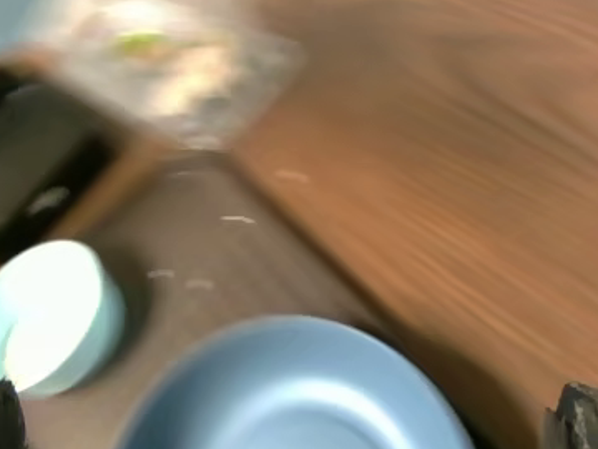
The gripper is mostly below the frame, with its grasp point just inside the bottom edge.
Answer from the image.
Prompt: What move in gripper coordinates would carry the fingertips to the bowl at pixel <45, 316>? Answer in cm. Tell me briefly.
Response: You'd move 19.3 centimetres left, 17.5 centimetres down and 29.9 centimetres forward.

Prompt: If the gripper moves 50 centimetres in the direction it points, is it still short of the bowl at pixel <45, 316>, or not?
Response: No.

